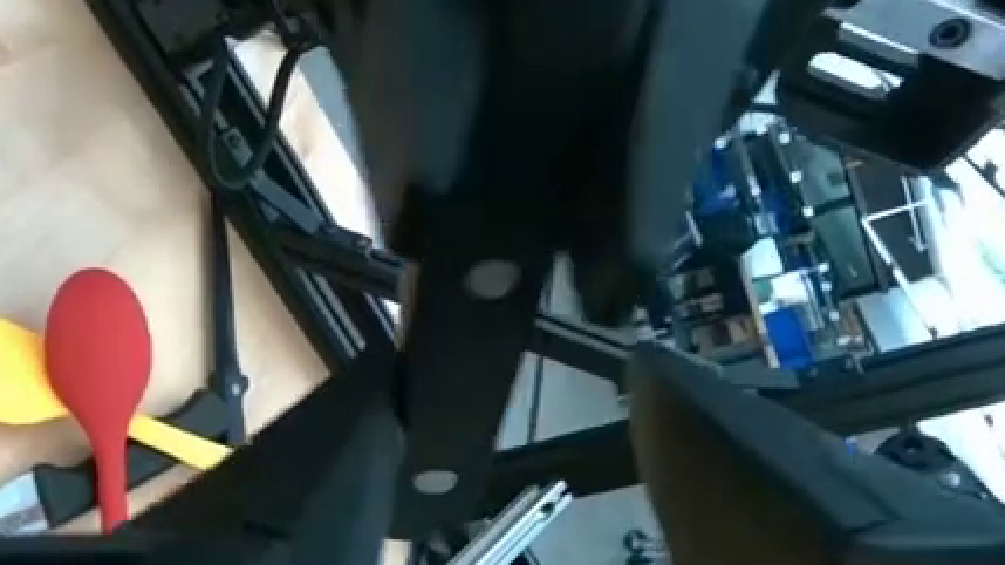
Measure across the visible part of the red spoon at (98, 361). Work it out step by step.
Actual span ≈ 9.3 cm
Edge pixels: (98, 270), (98, 507)
Span in the image = 507 - 270 = 237 px
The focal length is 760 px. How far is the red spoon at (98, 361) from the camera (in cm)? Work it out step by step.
Depth = focal length × actual span / span in the image = 760 × 9.3 / 237 = 29.8 cm
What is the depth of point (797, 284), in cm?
444.4
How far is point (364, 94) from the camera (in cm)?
8.7
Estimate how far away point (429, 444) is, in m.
0.102
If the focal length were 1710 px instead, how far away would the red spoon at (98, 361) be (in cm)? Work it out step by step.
Depth = focal length × actual span / span in the image = 1710 × 9.3 / 237 = 67.1 cm
